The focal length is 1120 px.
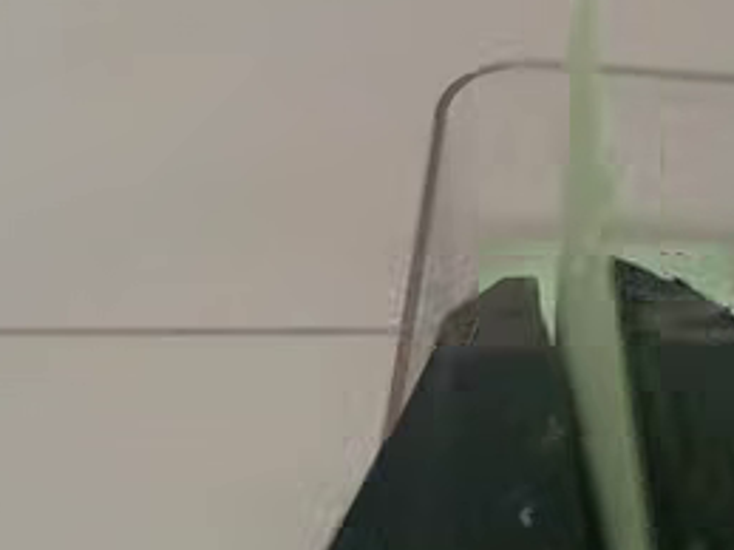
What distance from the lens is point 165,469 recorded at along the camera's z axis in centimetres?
22.2

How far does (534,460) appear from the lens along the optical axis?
65 mm

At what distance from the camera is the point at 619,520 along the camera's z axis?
63 mm

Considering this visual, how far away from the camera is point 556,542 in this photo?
60mm

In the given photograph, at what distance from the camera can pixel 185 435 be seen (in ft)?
0.744

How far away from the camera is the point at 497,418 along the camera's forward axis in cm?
6.9

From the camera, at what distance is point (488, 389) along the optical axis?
0.071m
